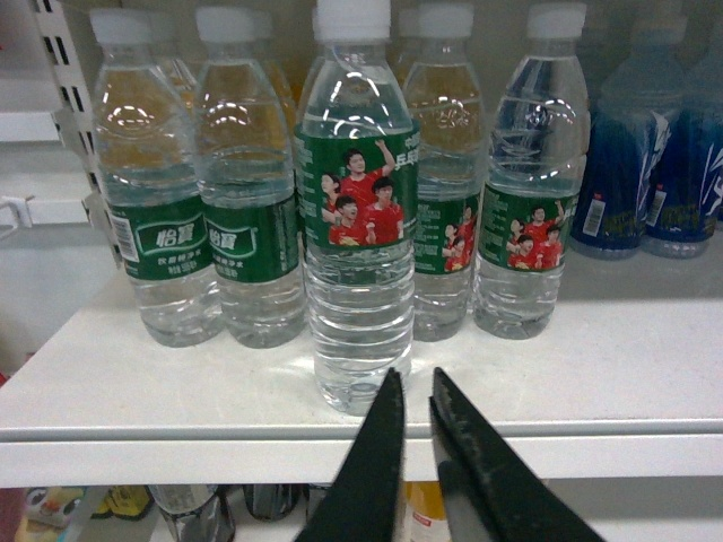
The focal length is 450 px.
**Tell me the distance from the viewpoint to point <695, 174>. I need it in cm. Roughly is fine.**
42 cm

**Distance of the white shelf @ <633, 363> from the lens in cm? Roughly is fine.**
32 cm

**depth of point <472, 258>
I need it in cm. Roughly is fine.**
34 cm

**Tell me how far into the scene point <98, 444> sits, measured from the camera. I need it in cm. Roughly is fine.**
27 cm

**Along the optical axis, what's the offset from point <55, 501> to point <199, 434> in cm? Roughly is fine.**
-18 cm

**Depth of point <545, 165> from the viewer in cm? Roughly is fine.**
28 cm

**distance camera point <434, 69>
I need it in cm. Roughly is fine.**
27 cm

